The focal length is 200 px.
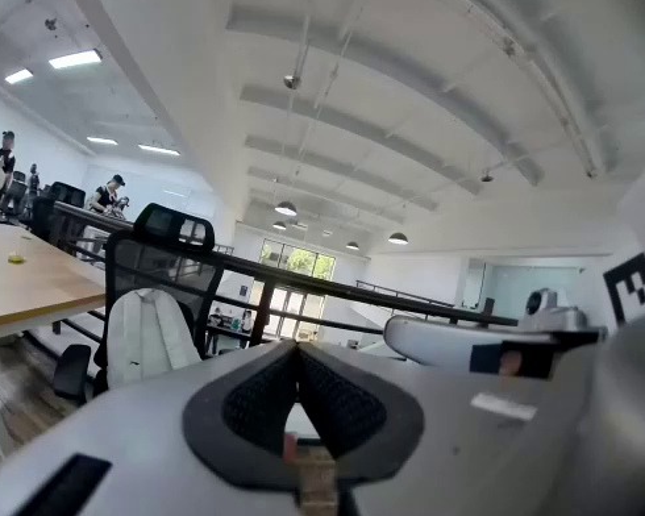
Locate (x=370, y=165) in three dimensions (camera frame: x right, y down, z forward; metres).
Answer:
(1.201, -2.203, 4.506)

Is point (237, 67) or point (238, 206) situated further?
point (238, 206)

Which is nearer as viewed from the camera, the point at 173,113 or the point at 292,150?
the point at 173,113

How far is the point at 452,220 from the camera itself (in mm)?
5261

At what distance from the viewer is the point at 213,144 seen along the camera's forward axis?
8.947ft

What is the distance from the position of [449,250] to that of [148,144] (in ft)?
27.800

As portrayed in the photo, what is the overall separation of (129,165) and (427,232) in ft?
29.394

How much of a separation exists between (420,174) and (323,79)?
10.055ft

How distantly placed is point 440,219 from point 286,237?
15.540ft

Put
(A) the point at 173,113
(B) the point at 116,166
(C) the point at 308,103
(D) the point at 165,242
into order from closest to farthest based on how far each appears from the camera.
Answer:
(D) the point at 165,242 → (A) the point at 173,113 → (C) the point at 308,103 → (B) the point at 116,166

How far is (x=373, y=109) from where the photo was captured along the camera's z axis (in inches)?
113.88

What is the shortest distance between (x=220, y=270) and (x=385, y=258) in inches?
269.67

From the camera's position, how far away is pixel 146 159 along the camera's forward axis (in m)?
3.671

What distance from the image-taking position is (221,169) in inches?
139.59

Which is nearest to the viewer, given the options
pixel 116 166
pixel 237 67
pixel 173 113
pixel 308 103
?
pixel 173 113

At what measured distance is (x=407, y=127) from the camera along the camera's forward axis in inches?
121.69

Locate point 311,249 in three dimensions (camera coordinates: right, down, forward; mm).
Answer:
(-357, -277, 6483)

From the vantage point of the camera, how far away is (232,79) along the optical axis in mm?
2245

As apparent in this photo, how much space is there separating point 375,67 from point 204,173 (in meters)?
3.082

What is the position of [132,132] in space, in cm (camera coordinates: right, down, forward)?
(-474.0, -320.1, 309.0)

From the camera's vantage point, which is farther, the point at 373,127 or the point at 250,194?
the point at 250,194

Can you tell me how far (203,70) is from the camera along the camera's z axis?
148.2cm

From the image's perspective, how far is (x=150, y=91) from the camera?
97.8 centimetres
